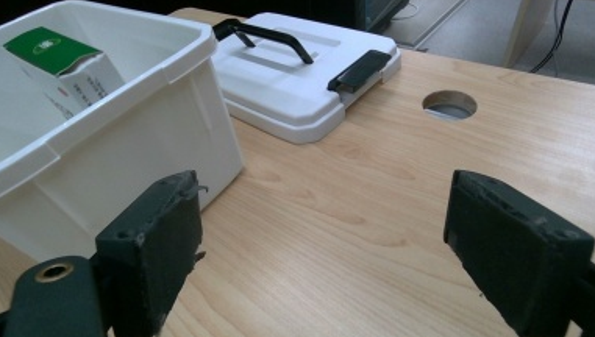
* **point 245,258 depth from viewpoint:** 0.245 m.
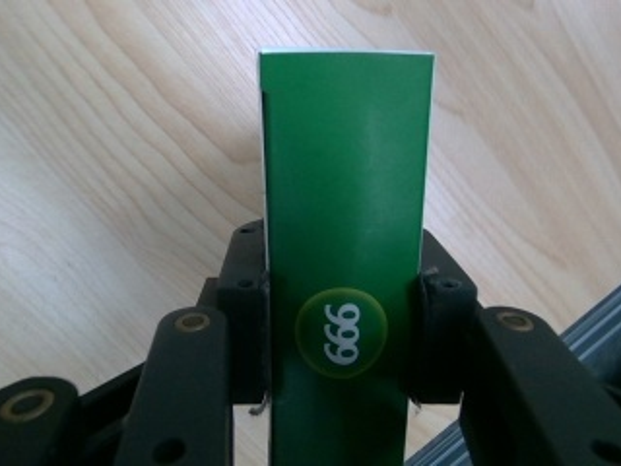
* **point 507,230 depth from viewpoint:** 0.245 m.
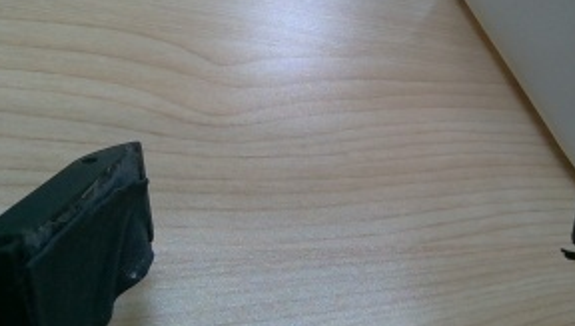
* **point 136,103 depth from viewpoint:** 0.171 m.
